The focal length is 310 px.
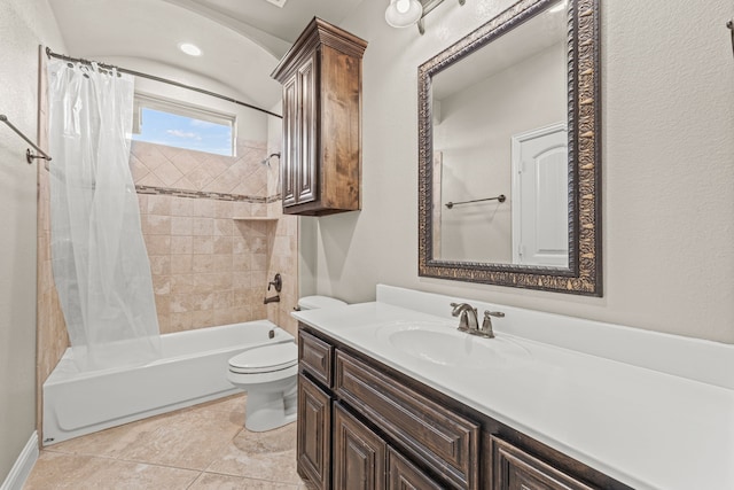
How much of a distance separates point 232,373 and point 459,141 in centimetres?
185

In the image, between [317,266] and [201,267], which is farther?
[201,267]

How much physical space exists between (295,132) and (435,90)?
38.7 inches

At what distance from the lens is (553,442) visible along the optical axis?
20.4 inches

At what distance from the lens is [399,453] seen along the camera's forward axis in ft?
2.85

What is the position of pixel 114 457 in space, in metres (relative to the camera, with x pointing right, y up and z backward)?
(-1.39, -1.17, -1.70)

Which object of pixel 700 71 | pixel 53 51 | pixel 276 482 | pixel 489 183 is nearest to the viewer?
pixel 700 71

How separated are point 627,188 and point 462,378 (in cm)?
70

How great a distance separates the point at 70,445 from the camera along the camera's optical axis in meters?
1.79

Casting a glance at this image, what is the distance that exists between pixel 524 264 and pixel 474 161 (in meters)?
0.49

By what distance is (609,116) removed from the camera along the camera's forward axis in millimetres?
895

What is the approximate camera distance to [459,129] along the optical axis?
4.50ft

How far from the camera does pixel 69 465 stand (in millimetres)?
1633

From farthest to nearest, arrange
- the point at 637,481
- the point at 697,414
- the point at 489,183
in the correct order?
the point at 489,183 → the point at 697,414 → the point at 637,481

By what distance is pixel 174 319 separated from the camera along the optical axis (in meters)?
2.78

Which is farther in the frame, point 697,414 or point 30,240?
point 30,240

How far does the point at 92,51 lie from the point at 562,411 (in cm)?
362

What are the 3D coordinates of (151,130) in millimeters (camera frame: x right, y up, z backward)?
(-1913, 1020, -2746)

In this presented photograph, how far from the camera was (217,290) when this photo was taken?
9.86 ft

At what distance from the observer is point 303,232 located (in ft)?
8.16

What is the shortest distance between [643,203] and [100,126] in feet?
9.51

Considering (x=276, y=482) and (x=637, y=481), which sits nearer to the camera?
(x=637, y=481)

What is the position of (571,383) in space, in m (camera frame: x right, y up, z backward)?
(0.47, -0.32, -0.71)
